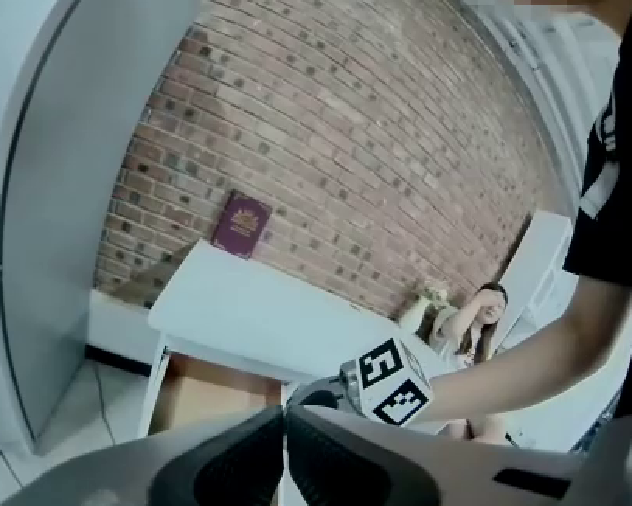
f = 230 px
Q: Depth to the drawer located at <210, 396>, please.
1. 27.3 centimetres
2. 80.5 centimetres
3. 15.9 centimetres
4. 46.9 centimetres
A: 4. 46.9 centimetres
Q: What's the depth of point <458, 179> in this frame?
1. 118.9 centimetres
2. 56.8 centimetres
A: 1. 118.9 centimetres
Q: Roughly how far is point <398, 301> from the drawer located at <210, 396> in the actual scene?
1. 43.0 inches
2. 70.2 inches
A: 1. 43.0 inches
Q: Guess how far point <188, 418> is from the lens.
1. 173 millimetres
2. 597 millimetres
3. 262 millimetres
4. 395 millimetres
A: 4. 395 millimetres
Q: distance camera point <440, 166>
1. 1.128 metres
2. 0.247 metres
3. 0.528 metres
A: 1. 1.128 metres
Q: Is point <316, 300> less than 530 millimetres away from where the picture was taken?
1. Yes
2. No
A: 2. No
